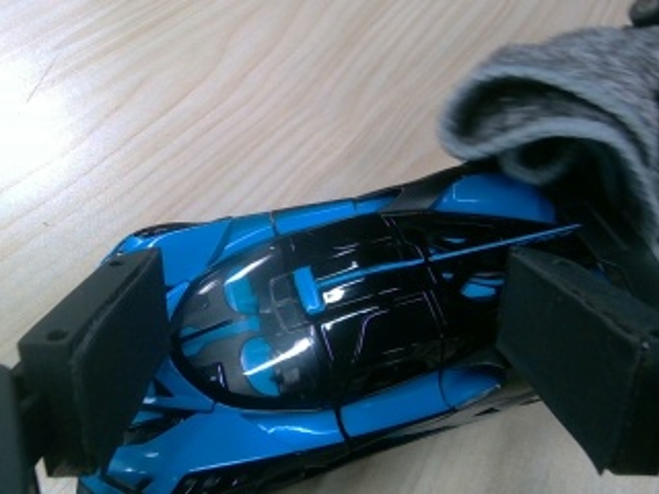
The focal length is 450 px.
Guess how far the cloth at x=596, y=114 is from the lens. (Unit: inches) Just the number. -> 5
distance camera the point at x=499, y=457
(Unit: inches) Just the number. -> 5
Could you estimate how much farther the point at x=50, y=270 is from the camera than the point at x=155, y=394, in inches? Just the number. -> 2
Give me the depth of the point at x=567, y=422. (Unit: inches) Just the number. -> 3
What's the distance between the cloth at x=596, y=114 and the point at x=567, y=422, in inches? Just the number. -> 3
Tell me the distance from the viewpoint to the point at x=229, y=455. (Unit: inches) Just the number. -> 3
